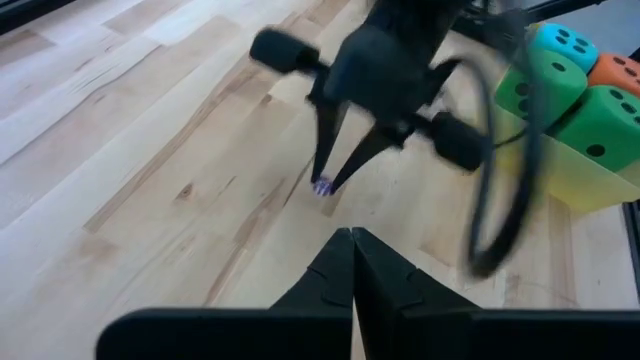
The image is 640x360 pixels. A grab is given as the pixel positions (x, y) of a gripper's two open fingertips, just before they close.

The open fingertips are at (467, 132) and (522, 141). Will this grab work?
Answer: No

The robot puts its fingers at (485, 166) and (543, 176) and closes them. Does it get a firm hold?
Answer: Yes

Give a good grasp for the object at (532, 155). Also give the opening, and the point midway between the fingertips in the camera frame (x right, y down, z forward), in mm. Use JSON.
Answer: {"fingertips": [[476, 180], [547, 173]], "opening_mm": 79, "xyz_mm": [166, -6, 280]}

